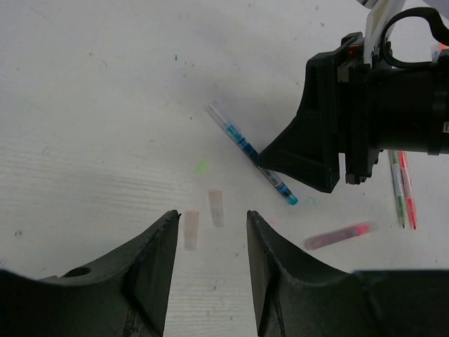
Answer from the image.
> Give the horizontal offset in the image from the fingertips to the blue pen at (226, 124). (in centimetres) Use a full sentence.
In the left-right direction, the blue pen at (226, 124) is displaced from the claw by 0.7 centimeters right.
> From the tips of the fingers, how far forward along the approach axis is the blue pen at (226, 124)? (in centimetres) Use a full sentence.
Looking down the gripper's axis, the fingertips are behind the blue pen at (226, 124) by 14.4 centimeters.
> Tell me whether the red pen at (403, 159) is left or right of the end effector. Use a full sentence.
Relative to my fingers, the red pen at (403, 159) is on my right.
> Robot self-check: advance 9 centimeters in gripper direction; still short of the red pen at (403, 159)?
yes
